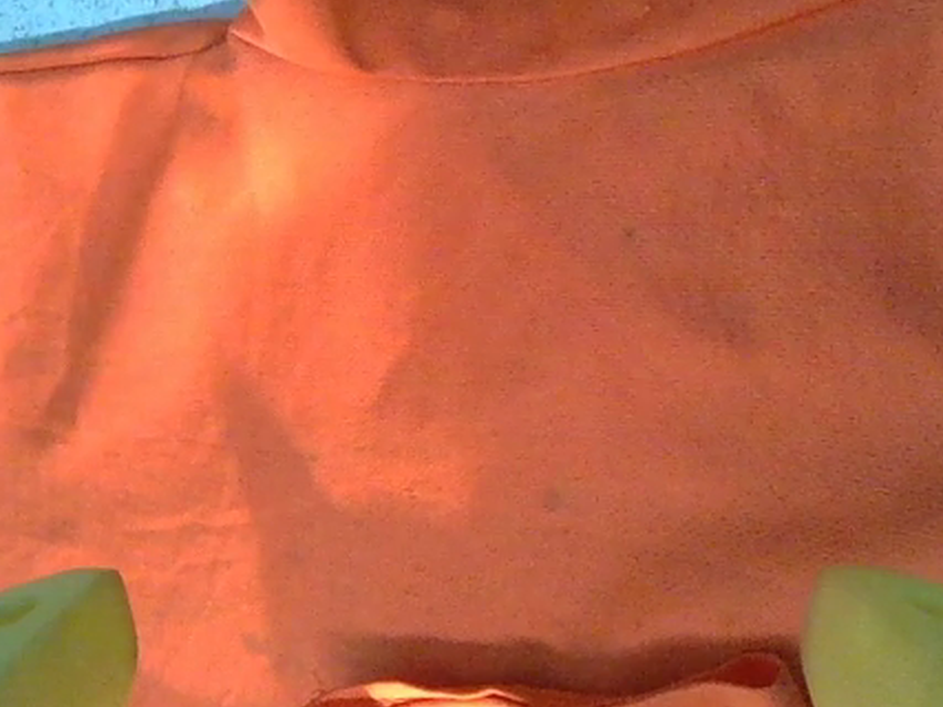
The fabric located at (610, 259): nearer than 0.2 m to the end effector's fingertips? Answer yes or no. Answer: yes
